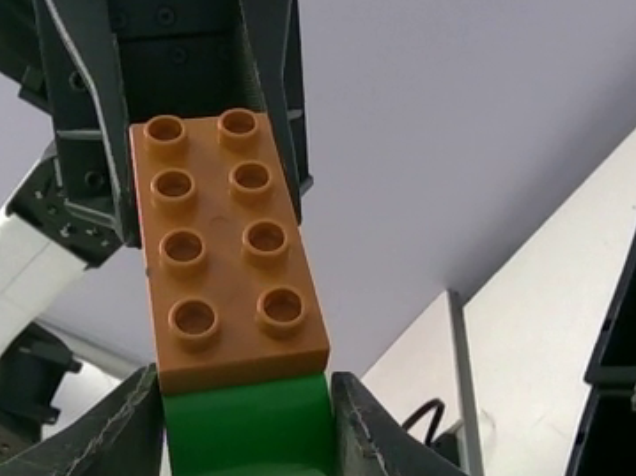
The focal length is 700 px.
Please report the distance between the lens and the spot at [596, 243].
The depth is 596 millimeters.
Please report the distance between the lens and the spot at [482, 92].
The depth is 661 millimeters.
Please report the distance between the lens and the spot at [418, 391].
The depth is 730 millimeters.
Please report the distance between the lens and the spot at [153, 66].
The depth is 220 millimeters.
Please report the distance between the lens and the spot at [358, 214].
The depth is 750 millimeters.
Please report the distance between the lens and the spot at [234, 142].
The depth is 152 millimeters.
